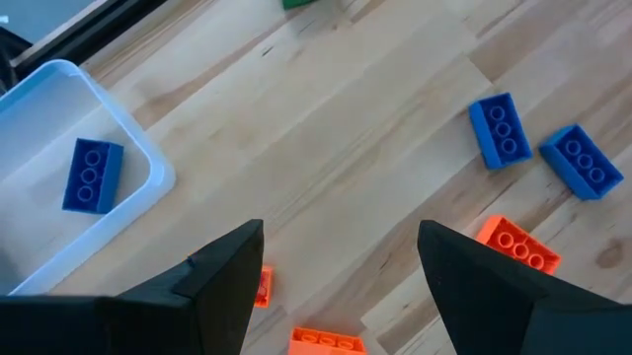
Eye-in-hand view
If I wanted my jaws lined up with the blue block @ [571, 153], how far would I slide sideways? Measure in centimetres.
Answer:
Right 21.9 cm.
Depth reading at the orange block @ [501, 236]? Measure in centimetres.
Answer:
28.4 cm.
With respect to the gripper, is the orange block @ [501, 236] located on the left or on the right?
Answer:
Right.
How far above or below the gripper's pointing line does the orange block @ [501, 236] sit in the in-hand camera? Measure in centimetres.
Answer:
Down 8.9 cm.
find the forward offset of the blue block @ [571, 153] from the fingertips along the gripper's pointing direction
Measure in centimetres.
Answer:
18.3 cm.
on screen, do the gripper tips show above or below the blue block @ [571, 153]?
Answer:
Below.
